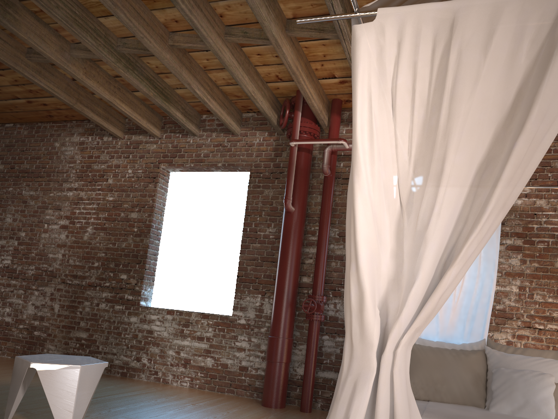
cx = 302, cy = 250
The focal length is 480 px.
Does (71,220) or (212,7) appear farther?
(71,220)

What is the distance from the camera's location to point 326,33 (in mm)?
4072

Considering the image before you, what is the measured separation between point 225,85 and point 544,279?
390 centimetres

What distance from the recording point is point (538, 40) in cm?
157

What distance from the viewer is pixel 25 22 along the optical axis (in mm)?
4377

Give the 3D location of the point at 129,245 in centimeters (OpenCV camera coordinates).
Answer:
(-224, -8, 622)

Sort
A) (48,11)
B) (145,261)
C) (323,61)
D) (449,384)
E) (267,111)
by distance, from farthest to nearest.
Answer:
(145,261)
(267,111)
(323,61)
(48,11)
(449,384)

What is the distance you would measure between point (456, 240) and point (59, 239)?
630 cm

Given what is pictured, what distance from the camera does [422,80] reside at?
1.67m

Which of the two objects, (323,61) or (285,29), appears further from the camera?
(323,61)

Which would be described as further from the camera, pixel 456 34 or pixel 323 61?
pixel 323 61

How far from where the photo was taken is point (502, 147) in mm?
1577

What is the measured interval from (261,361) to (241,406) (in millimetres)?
622

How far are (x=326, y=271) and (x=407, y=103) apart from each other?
371 centimetres

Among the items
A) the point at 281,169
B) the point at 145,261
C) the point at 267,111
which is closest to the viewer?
the point at 267,111

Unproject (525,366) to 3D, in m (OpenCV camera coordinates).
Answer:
(1.47, 0.76, 3.18)

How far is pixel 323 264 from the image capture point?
5.10 metres

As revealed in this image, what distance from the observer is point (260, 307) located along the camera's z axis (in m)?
5.50

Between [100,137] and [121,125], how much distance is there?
412 mm

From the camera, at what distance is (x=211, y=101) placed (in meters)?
5.27

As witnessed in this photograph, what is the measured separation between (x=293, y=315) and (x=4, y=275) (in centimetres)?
447

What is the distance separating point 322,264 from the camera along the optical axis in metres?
5.10

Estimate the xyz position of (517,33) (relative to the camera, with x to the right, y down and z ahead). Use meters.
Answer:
(0.70, -0.72, 1.58)
